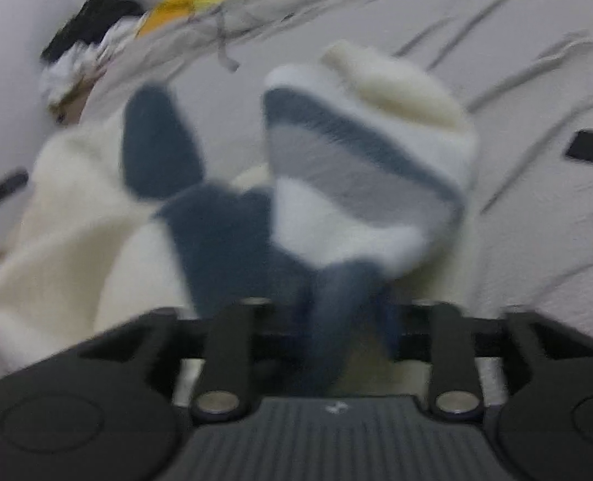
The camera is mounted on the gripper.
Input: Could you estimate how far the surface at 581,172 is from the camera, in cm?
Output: 27.2 cm
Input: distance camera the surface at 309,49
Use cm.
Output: 60.7 cm
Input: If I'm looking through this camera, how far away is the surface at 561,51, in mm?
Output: 337 mm
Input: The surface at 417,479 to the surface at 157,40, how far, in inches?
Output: 39.2 in
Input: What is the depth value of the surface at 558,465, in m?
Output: 0.042 m
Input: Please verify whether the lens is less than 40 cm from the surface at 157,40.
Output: no
